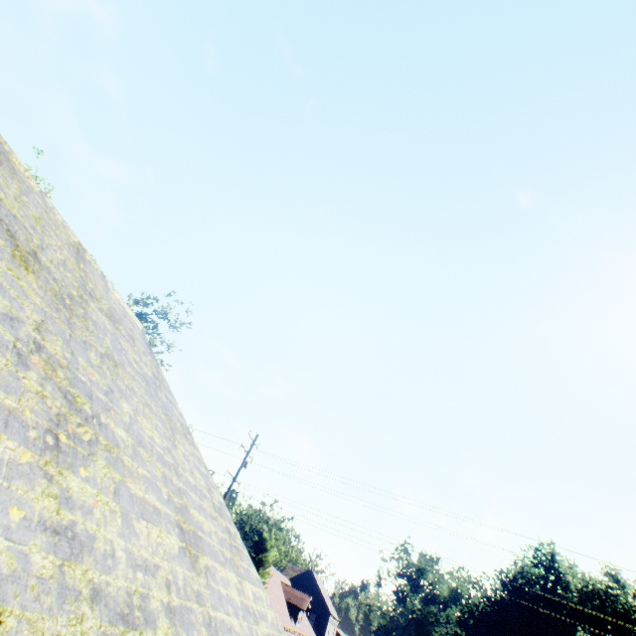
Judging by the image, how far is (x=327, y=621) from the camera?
168 ft

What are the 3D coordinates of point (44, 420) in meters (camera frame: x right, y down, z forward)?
(-2.40, 0.90, 2.79)

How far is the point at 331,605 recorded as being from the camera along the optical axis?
57.2m

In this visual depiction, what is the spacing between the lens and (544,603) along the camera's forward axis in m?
49.3

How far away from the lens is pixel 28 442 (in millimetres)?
2490

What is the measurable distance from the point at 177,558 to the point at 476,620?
3062 inches

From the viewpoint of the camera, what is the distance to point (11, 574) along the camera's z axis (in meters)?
1.87

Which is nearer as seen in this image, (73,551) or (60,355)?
(73,551)

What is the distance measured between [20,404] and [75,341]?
167 centimetres

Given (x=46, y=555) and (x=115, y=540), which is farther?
(x=115, y=540)

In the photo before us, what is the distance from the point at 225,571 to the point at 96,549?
3.32m

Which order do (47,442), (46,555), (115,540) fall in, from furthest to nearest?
(115,540) → (47,442) → (46,555)

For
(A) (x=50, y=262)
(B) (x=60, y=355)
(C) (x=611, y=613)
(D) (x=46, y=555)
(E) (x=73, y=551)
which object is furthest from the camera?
(C) (x=611, y=613)

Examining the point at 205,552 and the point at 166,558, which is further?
the point at 205,552

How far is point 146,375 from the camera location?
6277mm

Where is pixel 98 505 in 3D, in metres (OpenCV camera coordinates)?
(-2.01, 1.72, 2.92)

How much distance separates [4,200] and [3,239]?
3.13 feet

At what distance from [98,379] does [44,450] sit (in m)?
1.74

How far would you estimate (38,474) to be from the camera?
2.43 m

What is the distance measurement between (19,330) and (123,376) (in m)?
2.18

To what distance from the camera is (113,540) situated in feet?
9.49

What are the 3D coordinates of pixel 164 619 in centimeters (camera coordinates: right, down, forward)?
(-146, 287, 303)

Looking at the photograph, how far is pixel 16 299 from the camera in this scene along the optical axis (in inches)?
130
